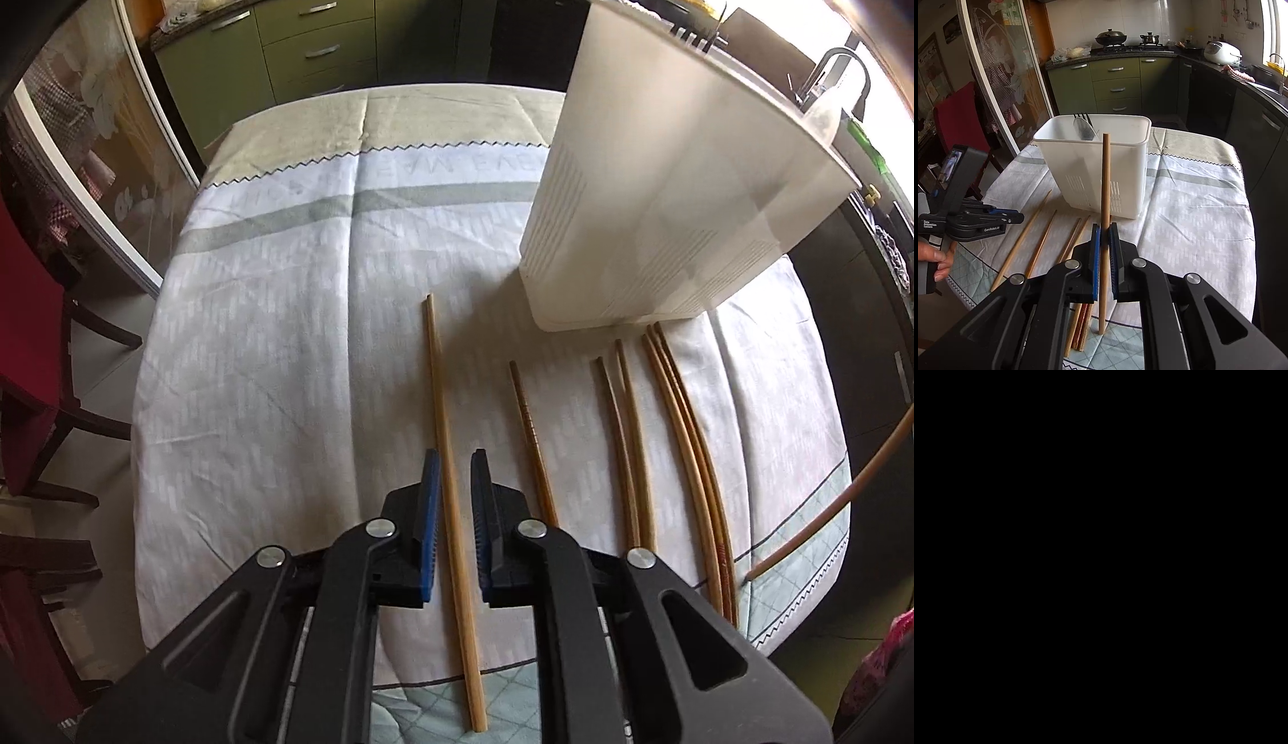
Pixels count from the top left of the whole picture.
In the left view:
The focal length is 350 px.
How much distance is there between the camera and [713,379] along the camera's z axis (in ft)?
0.62

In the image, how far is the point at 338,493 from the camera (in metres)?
0.15

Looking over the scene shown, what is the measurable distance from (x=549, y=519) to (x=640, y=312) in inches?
4.75

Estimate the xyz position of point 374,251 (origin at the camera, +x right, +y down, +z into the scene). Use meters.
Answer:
(-0.047, -0.074, 0.199)

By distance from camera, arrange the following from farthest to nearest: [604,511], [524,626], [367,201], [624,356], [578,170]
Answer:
[367,201], [624,356], [604,511], [524,626], [578,170]

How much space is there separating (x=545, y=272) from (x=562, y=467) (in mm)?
95

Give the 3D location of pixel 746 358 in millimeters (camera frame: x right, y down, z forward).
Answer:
(220, -13, 196)

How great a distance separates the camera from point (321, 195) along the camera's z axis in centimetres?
21.3

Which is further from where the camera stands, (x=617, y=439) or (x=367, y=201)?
(x=367, y=201)

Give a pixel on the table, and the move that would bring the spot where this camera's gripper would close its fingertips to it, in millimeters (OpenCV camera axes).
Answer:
(275, 355), offset (-97, -45, 43)

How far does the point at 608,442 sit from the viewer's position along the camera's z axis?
0.563 feet

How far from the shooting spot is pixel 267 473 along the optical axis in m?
0.15

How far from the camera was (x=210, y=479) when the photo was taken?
0.15 m

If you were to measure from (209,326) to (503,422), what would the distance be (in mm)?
181

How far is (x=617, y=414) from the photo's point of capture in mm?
173

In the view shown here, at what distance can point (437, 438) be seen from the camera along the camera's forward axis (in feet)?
0.55

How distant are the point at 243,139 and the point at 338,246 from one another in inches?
8.04

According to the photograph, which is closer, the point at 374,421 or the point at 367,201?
the point at 374,421
